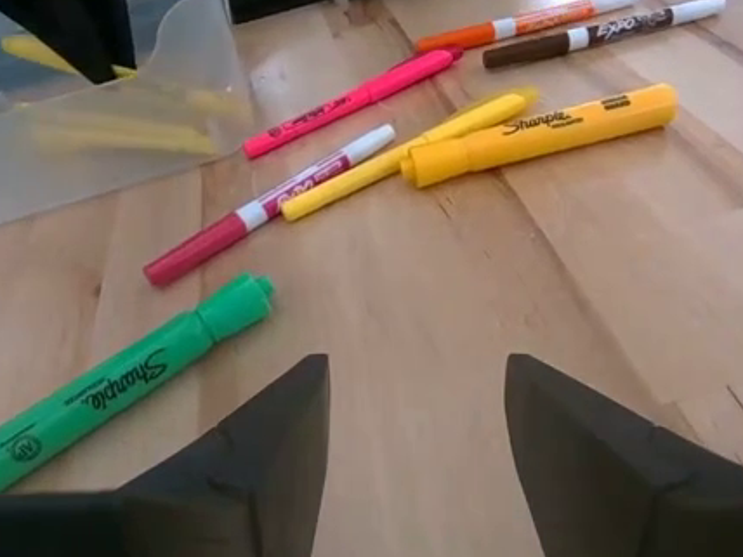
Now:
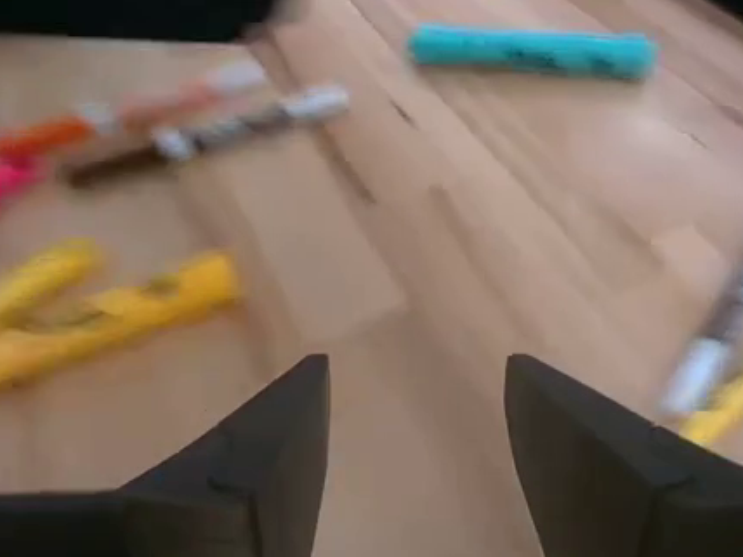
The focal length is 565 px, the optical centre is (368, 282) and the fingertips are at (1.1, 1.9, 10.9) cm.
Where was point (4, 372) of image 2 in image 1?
[494, 154]
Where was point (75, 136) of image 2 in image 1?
[488, 37]
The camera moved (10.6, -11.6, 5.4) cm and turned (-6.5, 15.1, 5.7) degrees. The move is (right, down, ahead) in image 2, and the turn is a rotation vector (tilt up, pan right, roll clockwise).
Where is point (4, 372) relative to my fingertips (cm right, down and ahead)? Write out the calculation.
Match in image 1: (494, 154)
Lens distortion: small
With the camera's turn undone = (494, 154) rotated by (6.5, -15.1, -5.7) degrees = (328, 83)
Disparity in x = 328 - 4 = 324 px
Pixels from centre = 328 - 368 = -40 px
Depth = (focal length * move right - pixels from centre * move ahead) / disparity = (565 * 10.6 - (-40) * 5.4) / 324 = (5989 - (-216)) / 324 = 6205 / 324 = 19.2 cm
Right of the camera = (x - centre x) * depth / focal length = (4 - 368) * 19.2 / 565 = -12.4 cm
Down from the camera = (y - centre y) * depth / focal length = (372 - 282) * 19.2 / 565 = 3.1 cm
From the fingertips = (right, down, depth) - fingertips = (-12.4, 3.1, 19.2) - (1.1, 1.9, 10.9) = (-13.5, 1.2, 8.3) cm
Is that point where the fingertips would close? no
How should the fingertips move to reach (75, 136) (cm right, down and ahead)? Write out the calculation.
Match in image 1: (488, 37)
Lens distortion: small
With the camera's turn undone = (488, 37) rotated by (6.5, -15.1, -5.7) degrees = (311, -43)
Disparity in x = 311 - 75 = 236 px
Pixels from centre = 311 - 368 = -57 px
Depth = (focal length * move right - pixels from centre * move ahead) / disparity = (565 * 10.6 - (-57) * 5.4) / 236 = (5989 - (-307.8)) / 236 = 6296.8 / 236 = 26.7 cm
Right of the camera ≈ -14.0 cm
Down from the camera ≈ -7.0 cm
From the fingertips = (right, down, depth) - fingertips = (-14.0, -7.0, 26.7) - (1.1, 1.9, 10.9) = (-15.1, -8.9, 15.8) cm
Is that point where the fingertips would close? no
